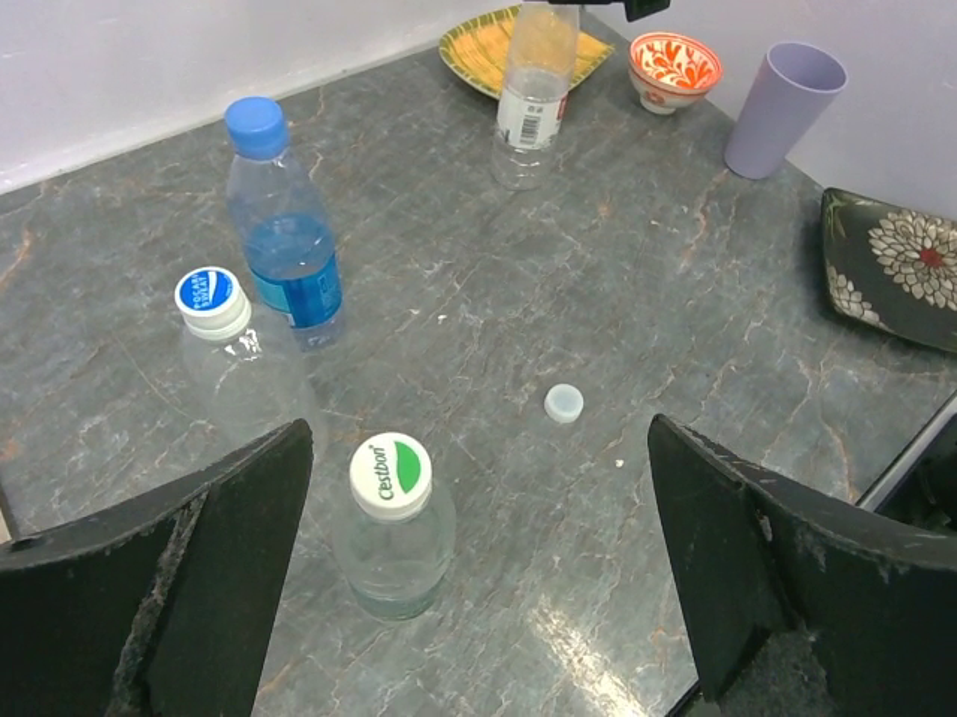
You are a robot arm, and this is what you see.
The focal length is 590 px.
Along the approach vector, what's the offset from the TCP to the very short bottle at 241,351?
11.8 centimeters.
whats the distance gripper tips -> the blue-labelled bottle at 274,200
27.6 centimeters.
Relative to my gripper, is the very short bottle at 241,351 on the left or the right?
Left.
